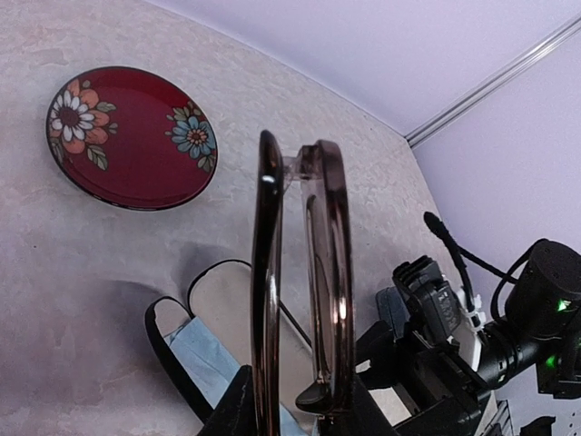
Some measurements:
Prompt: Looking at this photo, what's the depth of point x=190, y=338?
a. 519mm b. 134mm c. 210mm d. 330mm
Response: c

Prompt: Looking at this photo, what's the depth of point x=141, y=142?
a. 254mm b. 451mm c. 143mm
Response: a

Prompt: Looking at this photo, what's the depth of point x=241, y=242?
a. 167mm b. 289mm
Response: b

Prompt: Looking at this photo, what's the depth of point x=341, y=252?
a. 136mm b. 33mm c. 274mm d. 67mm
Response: d

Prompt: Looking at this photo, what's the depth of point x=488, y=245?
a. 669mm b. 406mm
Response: a

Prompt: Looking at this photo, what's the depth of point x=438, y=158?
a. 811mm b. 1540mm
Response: a

